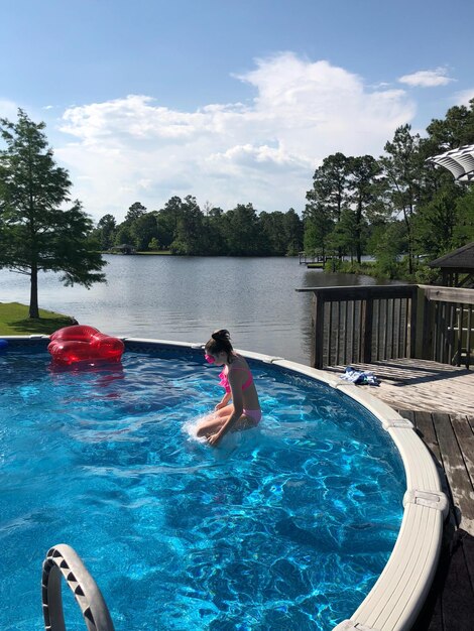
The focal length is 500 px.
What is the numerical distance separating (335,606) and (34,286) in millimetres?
18288

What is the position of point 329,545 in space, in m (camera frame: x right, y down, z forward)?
(0.67, 1.67, 3.66)

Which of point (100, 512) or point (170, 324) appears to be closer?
point (100, 512)

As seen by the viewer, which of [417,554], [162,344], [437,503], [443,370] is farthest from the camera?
[162,344]

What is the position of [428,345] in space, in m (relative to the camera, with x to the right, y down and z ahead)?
(2.96, 0.46, 7.81)

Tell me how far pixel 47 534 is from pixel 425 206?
42.8 metres

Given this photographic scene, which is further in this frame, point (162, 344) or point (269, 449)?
point (162, 344)

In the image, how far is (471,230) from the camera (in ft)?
97.6

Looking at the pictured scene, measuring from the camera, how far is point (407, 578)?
254 centimetres

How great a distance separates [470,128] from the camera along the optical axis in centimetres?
3591

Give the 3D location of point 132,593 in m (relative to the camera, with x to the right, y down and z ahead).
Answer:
(-0.68, 1.82, 3.30)

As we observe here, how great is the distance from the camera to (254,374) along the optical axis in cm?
809

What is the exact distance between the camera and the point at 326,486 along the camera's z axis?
4617mm

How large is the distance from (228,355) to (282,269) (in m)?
58.7

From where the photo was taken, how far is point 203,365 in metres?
9.01

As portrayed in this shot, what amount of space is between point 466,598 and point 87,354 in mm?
7481

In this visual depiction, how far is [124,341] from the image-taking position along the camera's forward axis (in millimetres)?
10000

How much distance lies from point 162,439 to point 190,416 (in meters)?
0.72

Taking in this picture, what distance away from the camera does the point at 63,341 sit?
9.12 m

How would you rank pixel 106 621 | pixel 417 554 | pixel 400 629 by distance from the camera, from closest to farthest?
1. pixel 106 621
2. pixel 400 629
3. pixel 417 554

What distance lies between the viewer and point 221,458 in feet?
16.9

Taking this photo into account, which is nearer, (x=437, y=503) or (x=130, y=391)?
(x=437, y=503)

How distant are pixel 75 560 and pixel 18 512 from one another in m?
3.33
